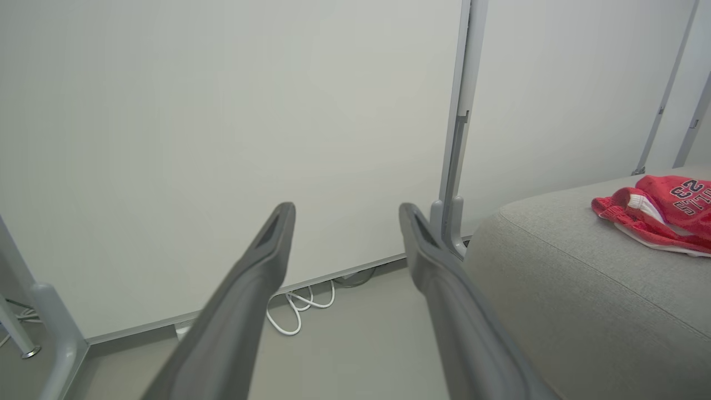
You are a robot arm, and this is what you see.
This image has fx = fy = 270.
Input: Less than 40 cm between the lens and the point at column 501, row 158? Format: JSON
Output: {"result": false}
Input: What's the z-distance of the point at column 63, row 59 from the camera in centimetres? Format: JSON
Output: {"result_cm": 40.5}
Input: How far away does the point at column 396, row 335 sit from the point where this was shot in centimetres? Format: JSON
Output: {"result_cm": 67.3}
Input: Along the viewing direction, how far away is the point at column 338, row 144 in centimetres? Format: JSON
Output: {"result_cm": 63.7}
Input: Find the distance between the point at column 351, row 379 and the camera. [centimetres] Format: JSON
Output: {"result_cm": 57.6}
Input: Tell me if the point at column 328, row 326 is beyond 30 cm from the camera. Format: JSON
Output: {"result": true}
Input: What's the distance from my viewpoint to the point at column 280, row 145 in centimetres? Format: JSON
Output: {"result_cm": 58.7}
